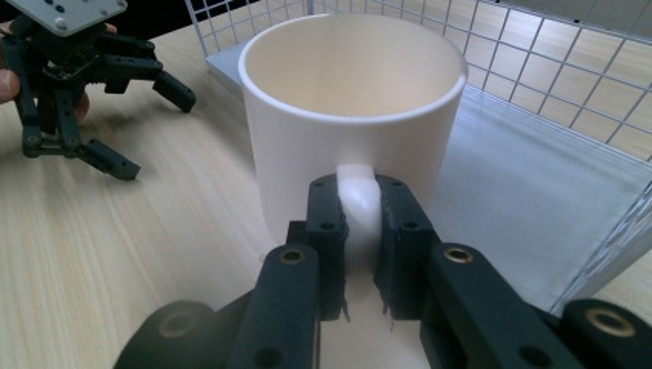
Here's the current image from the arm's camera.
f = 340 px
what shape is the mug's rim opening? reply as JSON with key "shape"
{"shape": "round"}

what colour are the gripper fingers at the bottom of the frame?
black / dark grey

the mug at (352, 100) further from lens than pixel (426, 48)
yes

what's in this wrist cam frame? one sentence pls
A black gripper is holding a pale mug by its handle on a light wood surface, with a white wire basket behind it and another black gripper at the upper left.

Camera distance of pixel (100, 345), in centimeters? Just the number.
18.8

